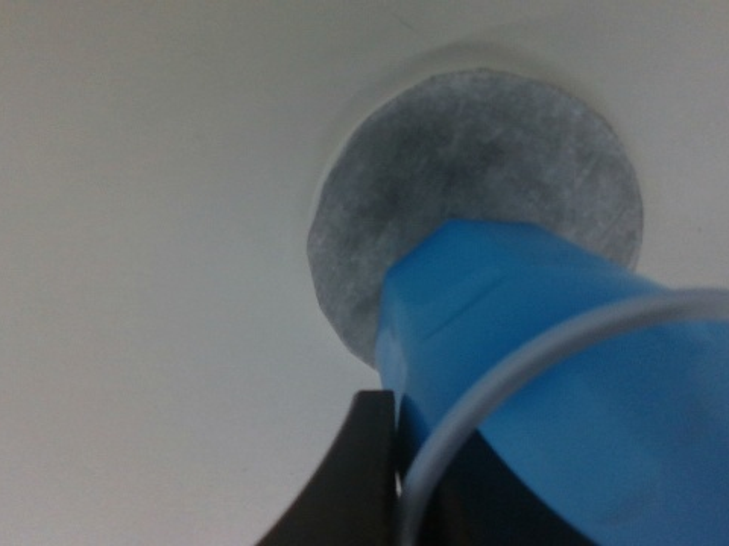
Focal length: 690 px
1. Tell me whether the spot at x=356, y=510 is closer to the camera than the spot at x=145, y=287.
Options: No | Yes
Yes
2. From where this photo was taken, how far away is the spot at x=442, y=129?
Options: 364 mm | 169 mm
169 mm
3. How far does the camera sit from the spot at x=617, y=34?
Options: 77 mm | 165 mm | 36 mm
165 mm
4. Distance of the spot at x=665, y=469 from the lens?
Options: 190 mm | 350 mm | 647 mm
190 mm
